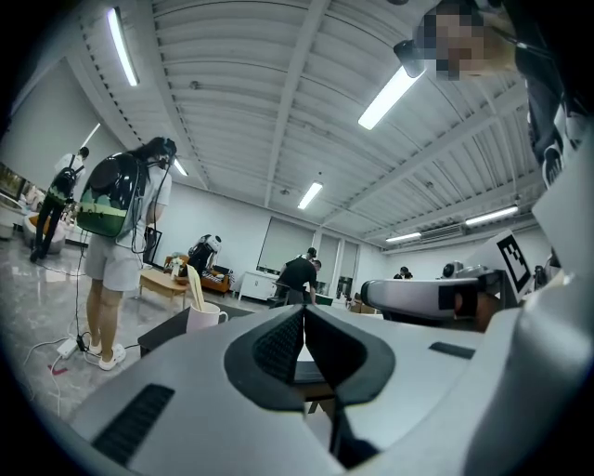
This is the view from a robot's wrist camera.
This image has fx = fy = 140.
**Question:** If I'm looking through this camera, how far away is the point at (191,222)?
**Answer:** 11.5 feet

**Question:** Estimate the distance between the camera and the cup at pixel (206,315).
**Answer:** 1.0 feet

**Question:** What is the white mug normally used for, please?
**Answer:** Drinking hot beverages.

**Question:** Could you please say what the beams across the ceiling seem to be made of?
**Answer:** Painted metal.

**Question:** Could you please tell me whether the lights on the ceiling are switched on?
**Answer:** Yes, they are on.

